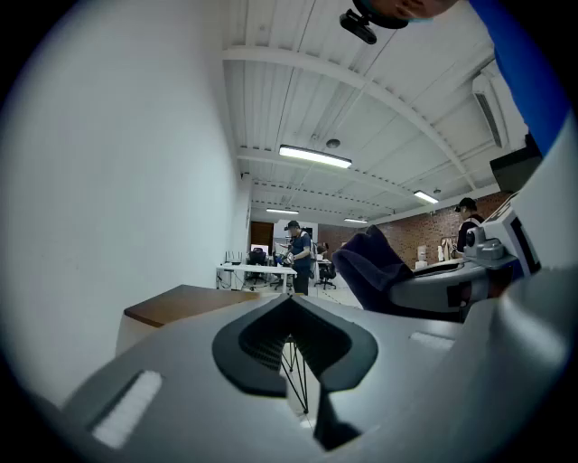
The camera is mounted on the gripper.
less depth (the surface at [312, 345] vs the surface at [384, 290])	the surface at [312, 345]
the surface at [384, 290] / the surface at [273, 303] distance	3.9 inches
larger camera distance the surface at [344, 260] or the surface at [393, 334]	the surface at [344, 260]
the surface at [273, 303] distance from lens	3.6 inches
camera-to-surface at [411, 284] distance	3.6 inches
